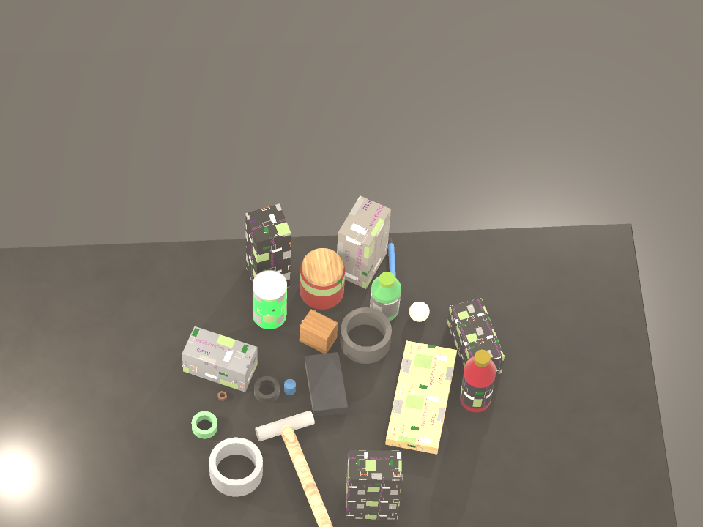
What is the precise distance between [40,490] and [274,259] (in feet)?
2.044

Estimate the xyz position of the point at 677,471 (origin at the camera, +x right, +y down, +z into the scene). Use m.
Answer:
(0.757, 0.483, 5.496)

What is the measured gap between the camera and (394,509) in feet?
14.284

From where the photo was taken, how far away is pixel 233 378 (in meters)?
4.487

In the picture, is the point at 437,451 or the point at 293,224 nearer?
the point at 437,451

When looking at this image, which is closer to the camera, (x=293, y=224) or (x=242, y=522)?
(x=242, y=522)

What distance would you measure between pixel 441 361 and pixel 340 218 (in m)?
1.336

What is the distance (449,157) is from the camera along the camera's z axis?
5927 mm

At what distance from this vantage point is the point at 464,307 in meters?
4.549

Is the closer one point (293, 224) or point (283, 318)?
point (283, 318)

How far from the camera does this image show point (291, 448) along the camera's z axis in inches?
174.54

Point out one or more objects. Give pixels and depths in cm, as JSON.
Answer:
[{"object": "can", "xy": [269, 299], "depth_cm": 448.9}]

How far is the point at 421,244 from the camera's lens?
4.703 m

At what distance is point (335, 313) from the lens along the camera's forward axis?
461.4cm

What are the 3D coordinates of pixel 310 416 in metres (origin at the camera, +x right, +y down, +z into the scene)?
(-0.078, 0.288, 4.466)

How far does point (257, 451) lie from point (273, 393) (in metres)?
0.143

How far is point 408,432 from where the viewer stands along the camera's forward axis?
4455 mm

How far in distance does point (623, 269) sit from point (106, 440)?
107.7cm
